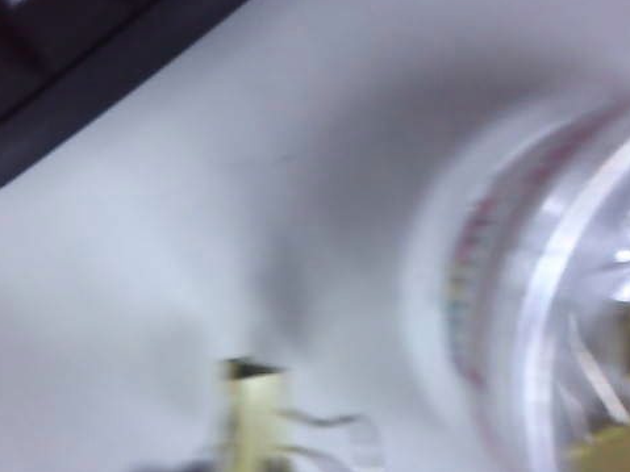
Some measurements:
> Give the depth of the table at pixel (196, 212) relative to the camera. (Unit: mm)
144 mm
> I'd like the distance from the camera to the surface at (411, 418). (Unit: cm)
15 cm
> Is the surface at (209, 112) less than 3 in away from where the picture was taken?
nope
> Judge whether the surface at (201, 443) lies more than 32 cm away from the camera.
nope
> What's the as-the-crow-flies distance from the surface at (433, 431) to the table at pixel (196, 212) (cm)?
8 cm
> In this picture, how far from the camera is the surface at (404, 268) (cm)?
14 cm
